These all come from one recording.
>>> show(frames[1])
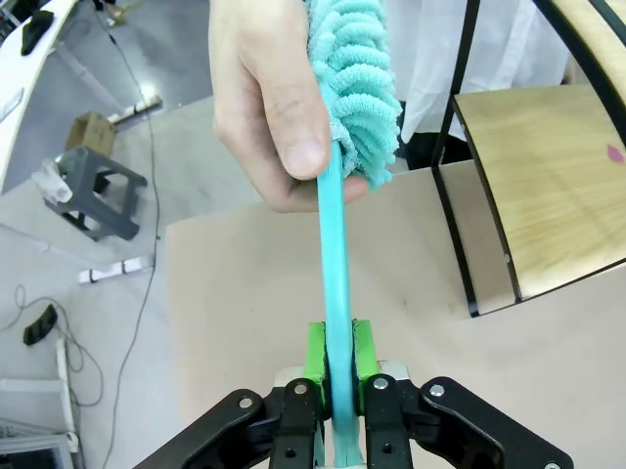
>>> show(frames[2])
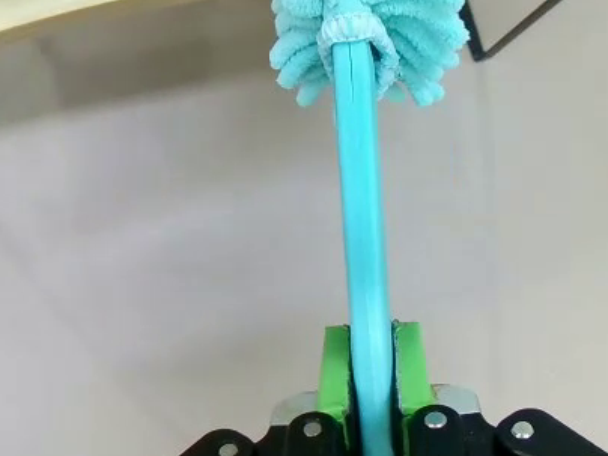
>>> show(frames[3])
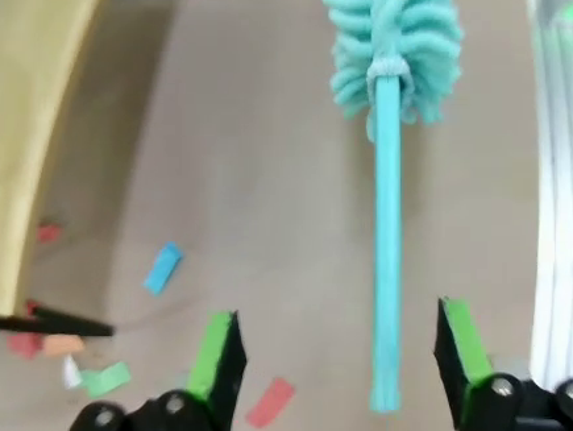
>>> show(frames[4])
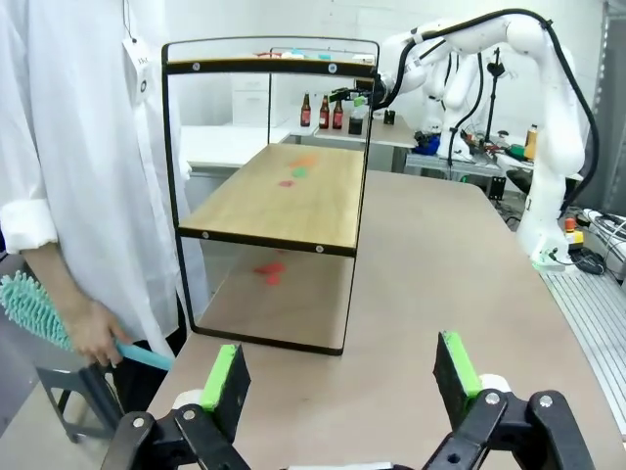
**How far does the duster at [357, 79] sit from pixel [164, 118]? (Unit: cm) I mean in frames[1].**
196.8 centimetres

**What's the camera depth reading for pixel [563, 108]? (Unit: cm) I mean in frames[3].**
57.6 centimetres

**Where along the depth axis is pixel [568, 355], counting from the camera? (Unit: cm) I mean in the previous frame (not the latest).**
50.4 centimetres

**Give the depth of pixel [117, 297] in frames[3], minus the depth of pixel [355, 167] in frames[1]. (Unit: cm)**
30.4 centimetres

